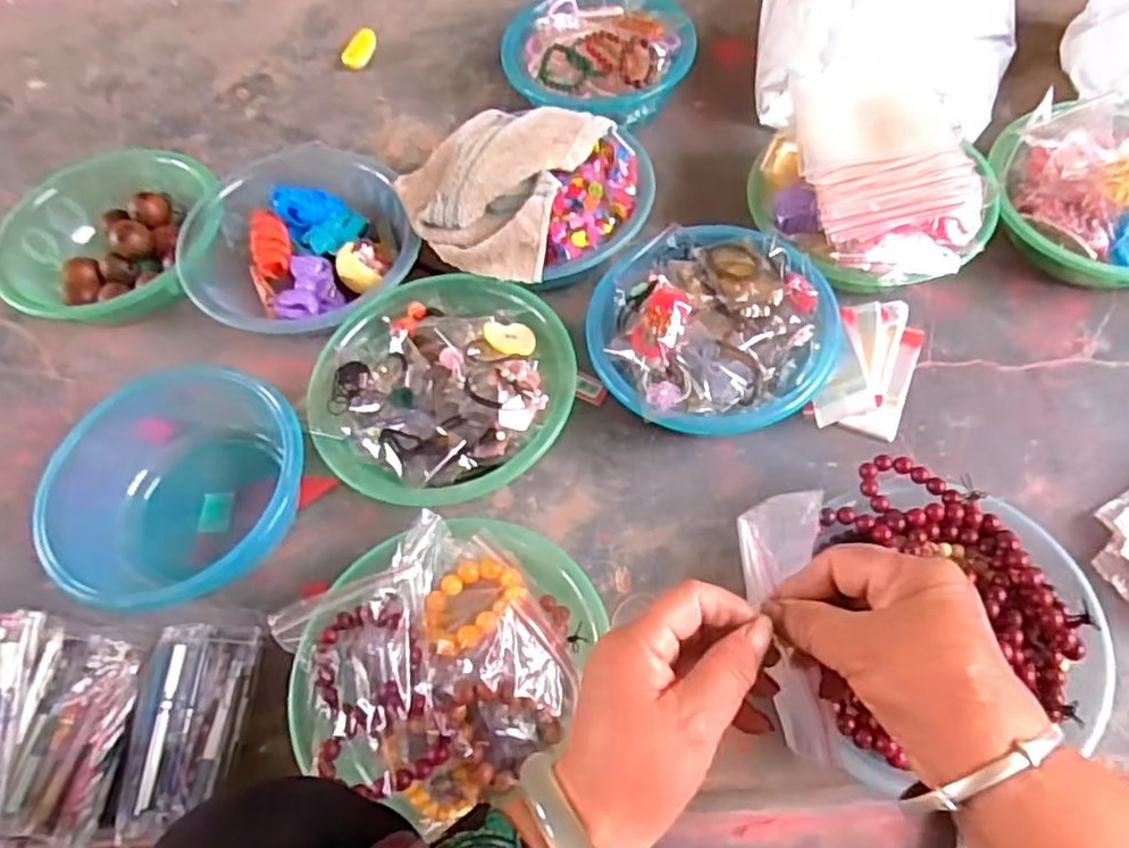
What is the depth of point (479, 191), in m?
0.723
